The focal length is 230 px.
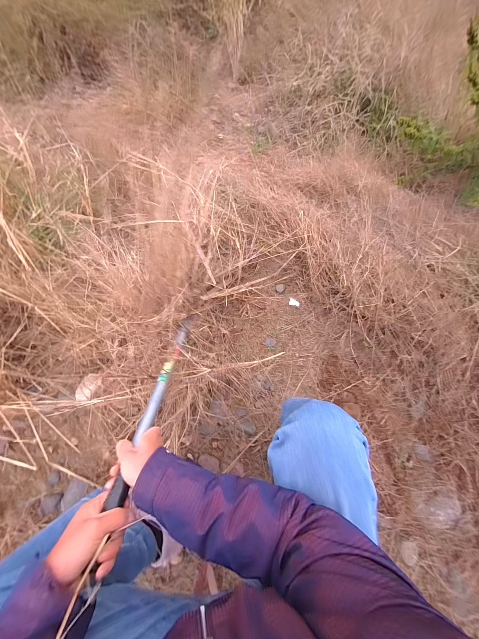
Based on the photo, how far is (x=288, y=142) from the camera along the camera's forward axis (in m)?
1.585

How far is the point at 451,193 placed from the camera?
1.261m

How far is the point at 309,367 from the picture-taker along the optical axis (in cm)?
88.8

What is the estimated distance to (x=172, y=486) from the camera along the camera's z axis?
13.19 inches

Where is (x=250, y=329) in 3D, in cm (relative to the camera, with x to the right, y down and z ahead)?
(4.3, 4.0, 94.5)

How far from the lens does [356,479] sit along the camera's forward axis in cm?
33.0

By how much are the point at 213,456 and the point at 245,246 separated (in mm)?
799

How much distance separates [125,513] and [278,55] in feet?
9.465

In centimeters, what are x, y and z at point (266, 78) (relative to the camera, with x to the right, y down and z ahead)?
(21.4, -191.4, 185.1)

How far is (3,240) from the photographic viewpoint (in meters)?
0.690

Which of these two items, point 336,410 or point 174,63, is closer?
point 336,410

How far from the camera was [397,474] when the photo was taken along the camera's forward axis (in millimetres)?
733

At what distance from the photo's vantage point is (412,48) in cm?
139.6

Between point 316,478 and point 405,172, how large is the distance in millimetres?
1799

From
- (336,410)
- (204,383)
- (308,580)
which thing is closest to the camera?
(308,580)

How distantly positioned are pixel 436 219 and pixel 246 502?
1342 millimetres

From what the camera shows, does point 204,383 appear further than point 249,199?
No

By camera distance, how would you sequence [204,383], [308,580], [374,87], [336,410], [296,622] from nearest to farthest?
[296,622], [308,580], [336,410], [204,383], [374,87]

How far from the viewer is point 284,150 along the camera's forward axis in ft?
5.069

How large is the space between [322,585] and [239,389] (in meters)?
0.575

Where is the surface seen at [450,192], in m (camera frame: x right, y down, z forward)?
(1.143, -0.691, 1.265)

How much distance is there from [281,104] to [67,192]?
1.654 metres

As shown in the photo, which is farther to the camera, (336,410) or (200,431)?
(200,431)
